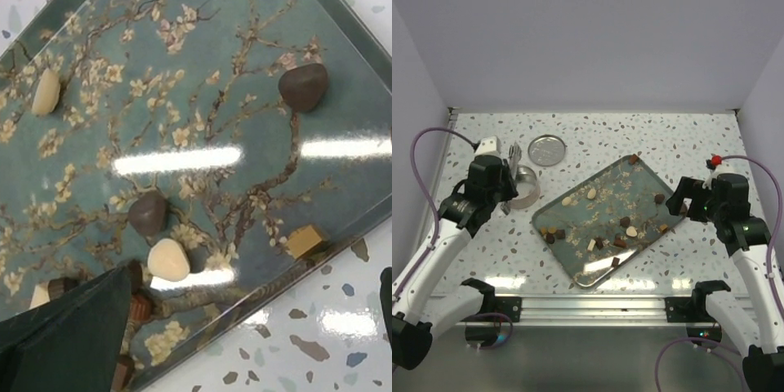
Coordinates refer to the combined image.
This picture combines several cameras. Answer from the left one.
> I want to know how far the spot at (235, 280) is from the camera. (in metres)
0.326 metres
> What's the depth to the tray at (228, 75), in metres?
0.333 metres
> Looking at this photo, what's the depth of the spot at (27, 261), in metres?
0.415 metres
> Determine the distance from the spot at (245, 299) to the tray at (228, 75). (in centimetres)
16.8 centimetres
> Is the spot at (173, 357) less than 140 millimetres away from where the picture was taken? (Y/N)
N
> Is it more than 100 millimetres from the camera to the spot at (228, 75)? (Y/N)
Y
